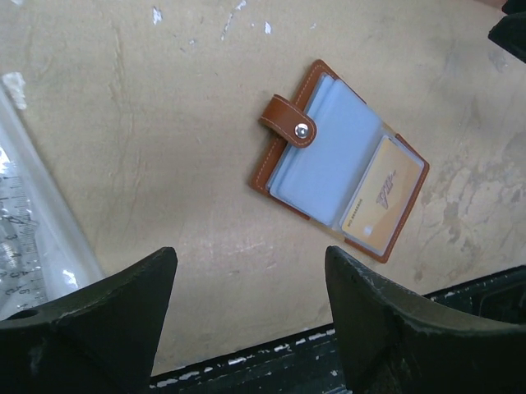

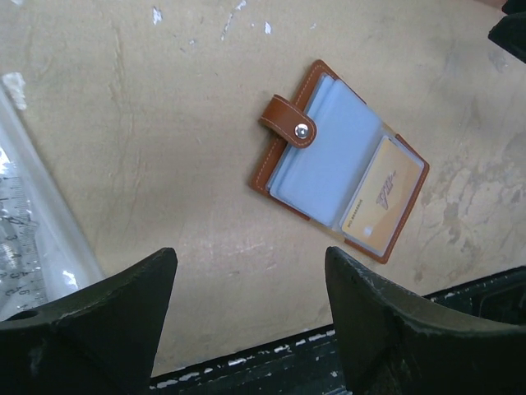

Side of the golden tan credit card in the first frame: right.
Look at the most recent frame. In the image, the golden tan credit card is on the right.
